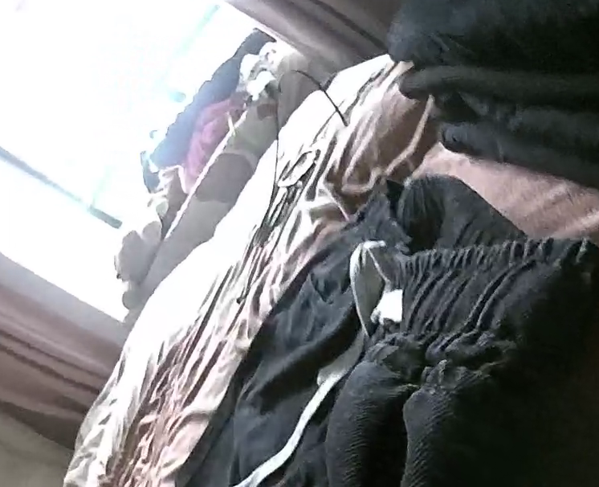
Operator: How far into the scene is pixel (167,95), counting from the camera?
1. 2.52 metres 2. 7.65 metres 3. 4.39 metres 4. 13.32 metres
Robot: 1.
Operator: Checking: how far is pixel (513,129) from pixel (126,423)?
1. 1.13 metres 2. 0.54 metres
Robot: 1.
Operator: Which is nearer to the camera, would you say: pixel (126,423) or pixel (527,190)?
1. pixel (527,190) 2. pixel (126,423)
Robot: 1.
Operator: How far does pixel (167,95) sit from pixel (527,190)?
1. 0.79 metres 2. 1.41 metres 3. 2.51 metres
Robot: 3.
